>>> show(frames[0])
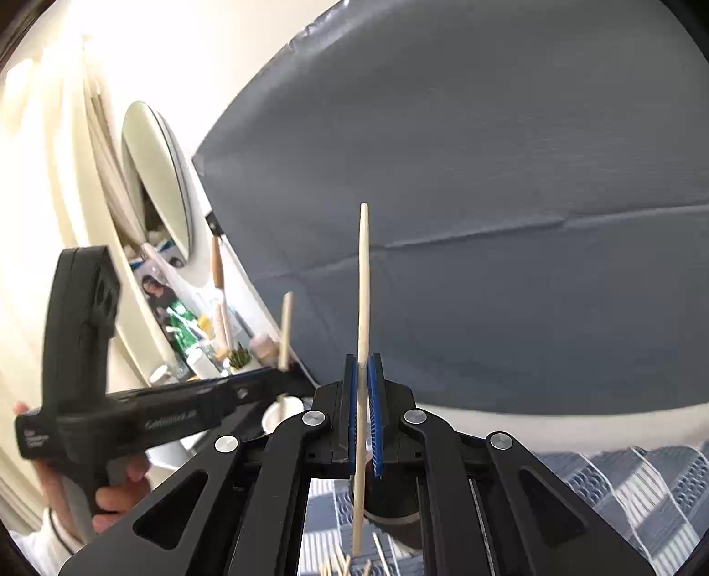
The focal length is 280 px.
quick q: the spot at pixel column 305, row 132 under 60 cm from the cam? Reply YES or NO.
YES.
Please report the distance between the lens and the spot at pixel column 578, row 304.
22.8 cm.
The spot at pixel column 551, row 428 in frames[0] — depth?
31.7 cm.
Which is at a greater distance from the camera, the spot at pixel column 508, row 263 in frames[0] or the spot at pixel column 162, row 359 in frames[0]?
The spot at pixel column 162, row 359 in frames[0].
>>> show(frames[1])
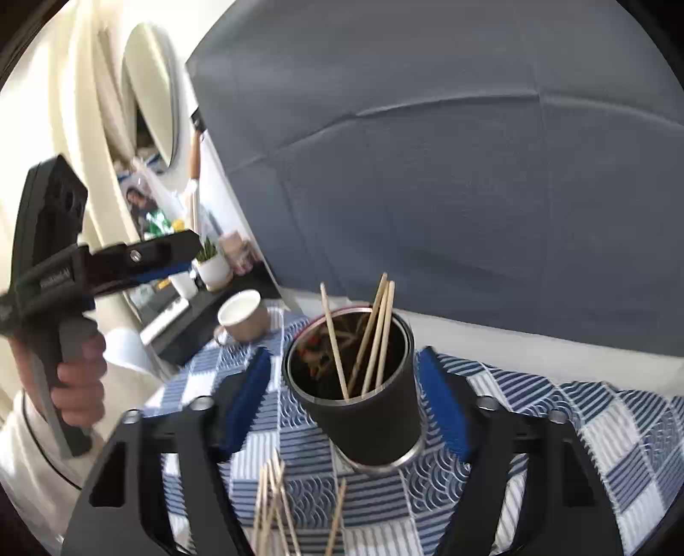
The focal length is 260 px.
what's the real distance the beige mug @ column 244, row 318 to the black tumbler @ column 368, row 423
35.0 cm.
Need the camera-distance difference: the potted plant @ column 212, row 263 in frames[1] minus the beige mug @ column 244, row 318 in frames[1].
11.1 cm.
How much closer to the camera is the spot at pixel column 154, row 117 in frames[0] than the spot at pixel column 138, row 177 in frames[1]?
36.4 cm.
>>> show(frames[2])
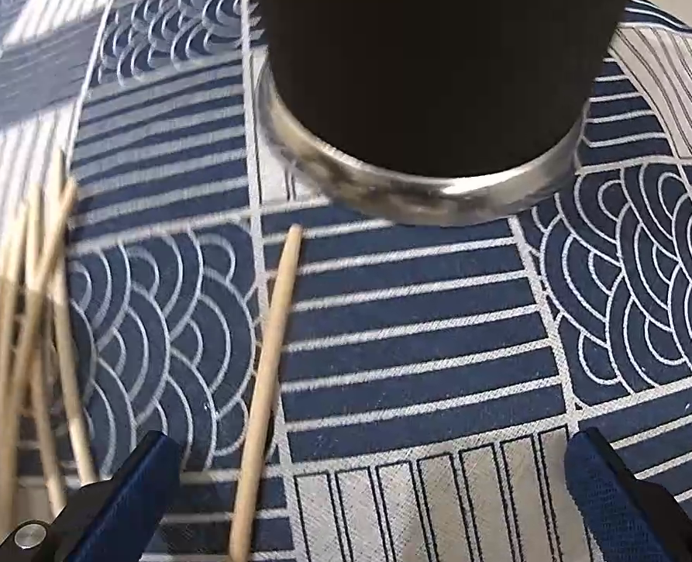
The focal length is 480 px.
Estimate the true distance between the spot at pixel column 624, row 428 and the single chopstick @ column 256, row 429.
9.8 cm.
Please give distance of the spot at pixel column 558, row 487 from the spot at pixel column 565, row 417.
1.9 cm.
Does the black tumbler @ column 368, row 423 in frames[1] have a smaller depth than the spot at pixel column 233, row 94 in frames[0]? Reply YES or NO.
YES.
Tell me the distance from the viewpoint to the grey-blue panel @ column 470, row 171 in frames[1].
23.5 cm.
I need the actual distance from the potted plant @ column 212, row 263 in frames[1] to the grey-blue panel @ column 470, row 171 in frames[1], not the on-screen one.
56.0 cm.
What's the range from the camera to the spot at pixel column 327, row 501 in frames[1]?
22.2 cm.
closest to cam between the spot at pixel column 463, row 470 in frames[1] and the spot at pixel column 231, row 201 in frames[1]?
The spot at pixel column 463, row 470 in frames[1].
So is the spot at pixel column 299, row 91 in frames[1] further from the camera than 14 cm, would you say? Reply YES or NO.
YES.
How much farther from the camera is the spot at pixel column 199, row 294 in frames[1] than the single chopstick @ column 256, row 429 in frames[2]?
50.1 cm.
